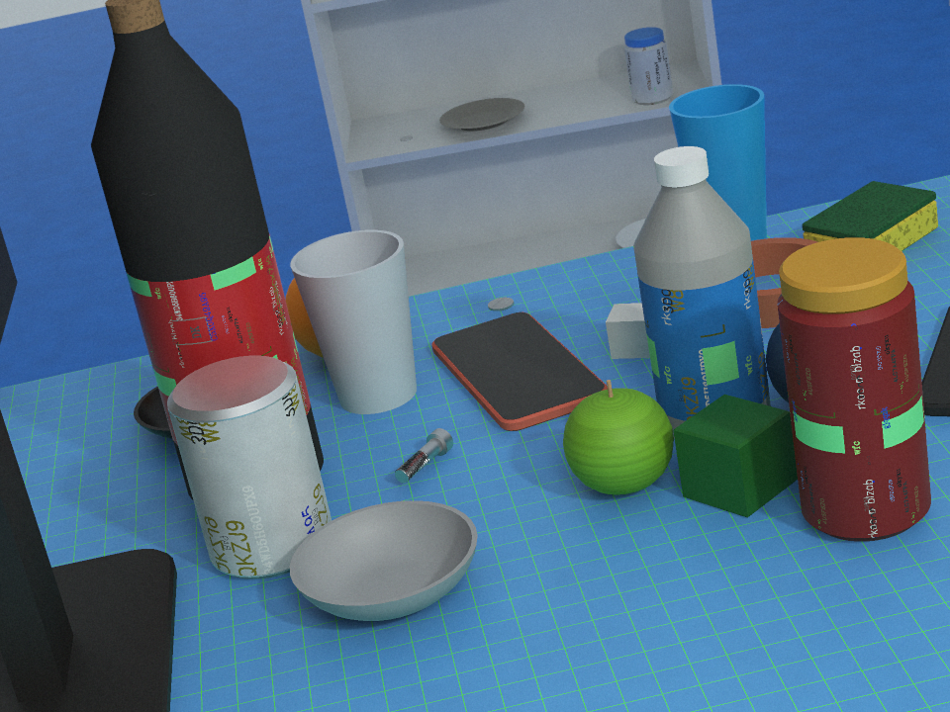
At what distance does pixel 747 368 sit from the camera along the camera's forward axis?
109.9cm

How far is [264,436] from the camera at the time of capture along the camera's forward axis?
3.367 feet

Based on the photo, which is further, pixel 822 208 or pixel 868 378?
pixel 822 208

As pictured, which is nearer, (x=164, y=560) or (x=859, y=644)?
(x=859, y=644)

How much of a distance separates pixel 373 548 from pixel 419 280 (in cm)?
220.1

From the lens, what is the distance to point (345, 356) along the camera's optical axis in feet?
3.96

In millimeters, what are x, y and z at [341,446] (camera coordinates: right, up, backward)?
(-85, -58, -1194)

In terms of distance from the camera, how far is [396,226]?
3.33 m

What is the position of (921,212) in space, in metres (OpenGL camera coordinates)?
(0.314, 0.101, -1.314)

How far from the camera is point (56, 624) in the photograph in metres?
0.99

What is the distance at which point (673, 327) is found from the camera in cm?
108.6

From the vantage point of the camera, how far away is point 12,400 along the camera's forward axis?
1348 millimetres

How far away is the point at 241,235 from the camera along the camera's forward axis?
1082 mm

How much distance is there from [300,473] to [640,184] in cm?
231.7

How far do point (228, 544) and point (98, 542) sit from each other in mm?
122

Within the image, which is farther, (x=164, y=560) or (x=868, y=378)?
(x=164, y=560)

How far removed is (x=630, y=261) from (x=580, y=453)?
0.35 metres
